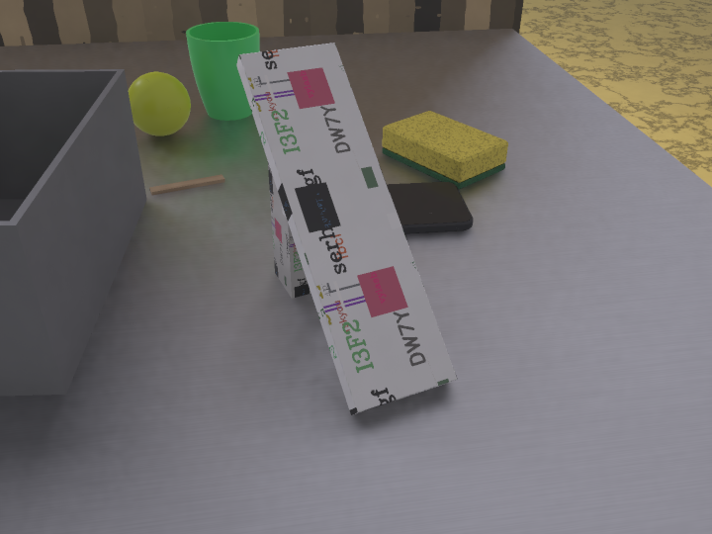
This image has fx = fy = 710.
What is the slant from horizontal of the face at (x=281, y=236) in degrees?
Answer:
90
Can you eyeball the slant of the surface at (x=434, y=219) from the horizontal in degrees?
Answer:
1
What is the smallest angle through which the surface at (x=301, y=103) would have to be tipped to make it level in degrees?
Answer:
40
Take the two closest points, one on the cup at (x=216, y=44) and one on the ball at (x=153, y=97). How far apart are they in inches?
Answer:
0.9
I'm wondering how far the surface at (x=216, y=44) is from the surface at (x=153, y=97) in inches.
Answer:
3.3
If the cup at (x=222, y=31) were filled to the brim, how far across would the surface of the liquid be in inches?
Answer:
2.7
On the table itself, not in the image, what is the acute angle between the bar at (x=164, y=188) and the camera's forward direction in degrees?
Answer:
65
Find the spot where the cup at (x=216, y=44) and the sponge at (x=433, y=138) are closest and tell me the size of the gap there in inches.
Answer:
6.3
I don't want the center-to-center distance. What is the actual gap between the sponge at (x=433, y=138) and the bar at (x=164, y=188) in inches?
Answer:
6.2
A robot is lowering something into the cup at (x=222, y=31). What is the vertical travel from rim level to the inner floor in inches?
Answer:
3.3
